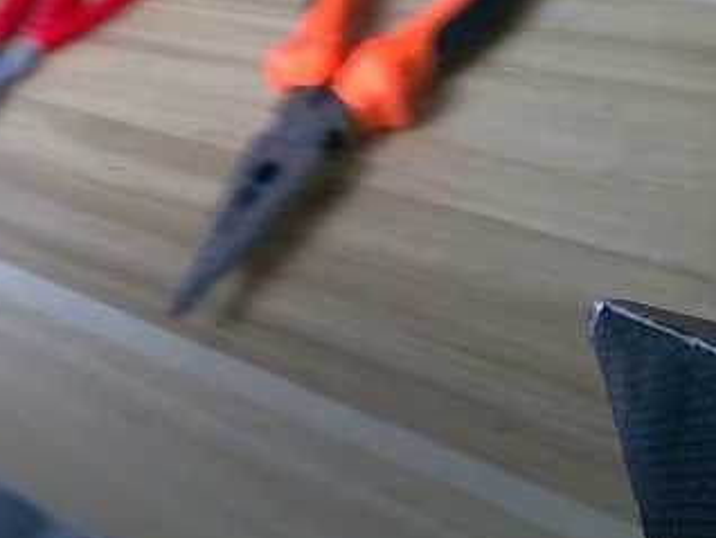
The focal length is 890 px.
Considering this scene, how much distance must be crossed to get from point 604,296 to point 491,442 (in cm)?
4.2

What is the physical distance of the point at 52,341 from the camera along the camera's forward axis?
0.235 metres

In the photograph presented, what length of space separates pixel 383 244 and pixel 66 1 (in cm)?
16.1

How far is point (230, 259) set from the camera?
21.9 cm

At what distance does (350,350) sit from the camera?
0.701 ft

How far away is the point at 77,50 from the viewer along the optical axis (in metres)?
0.296

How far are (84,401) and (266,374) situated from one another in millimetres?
50

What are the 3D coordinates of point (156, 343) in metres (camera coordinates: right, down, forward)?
(-0.053, 0.019, 0.227)

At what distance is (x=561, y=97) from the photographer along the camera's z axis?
23.8cm

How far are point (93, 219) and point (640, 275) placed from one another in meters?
0.147

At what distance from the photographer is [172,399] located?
21.7 cm

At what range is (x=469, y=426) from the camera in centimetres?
19.8

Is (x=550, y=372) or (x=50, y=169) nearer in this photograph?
(x=550, y=372)

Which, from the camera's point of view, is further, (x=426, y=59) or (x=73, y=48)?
(x=73, y=48)

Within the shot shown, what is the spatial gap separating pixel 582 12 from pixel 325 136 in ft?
0.259

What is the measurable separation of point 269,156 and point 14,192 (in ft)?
0.305

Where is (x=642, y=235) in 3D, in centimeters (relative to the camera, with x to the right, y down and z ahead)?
(6.3, -0.7, 21.3)

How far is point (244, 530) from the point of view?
0.196m

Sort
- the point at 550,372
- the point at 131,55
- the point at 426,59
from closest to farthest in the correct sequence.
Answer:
the point at 550,372
the point at 426,59
the point at 131,55

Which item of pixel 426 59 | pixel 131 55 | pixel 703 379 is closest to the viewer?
pixel 703 379

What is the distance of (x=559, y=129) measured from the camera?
0.232 meters

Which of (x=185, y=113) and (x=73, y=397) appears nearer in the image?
(x=73, y=397)

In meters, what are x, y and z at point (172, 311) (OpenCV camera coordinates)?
(-0.049, 0.011, 0.230)
